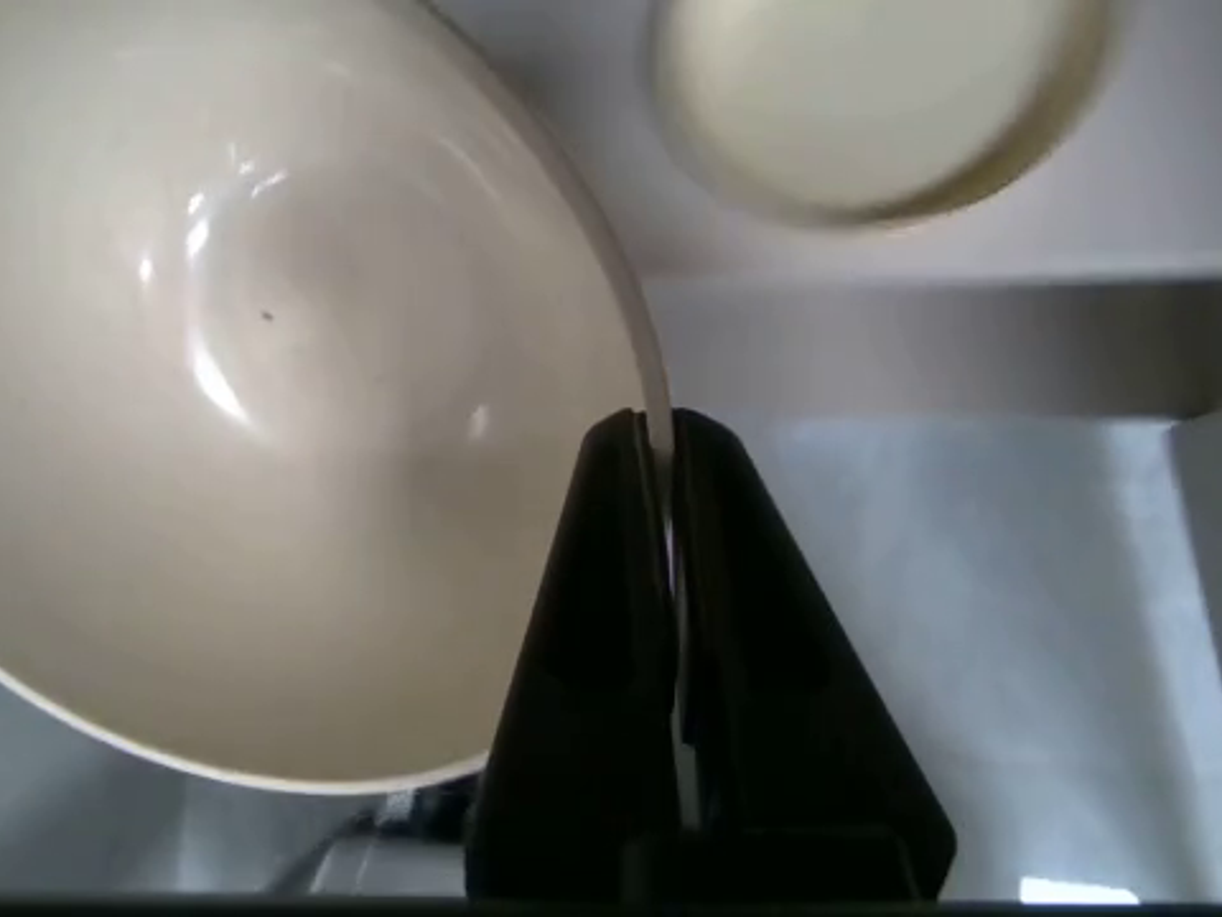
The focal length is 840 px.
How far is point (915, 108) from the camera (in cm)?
29.8
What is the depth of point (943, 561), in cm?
64.8
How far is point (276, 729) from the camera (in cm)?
16.0
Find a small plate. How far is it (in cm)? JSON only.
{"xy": [869, 90], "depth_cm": 30.3}
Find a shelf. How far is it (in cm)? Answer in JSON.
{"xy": [1213, 205], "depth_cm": 26.7}
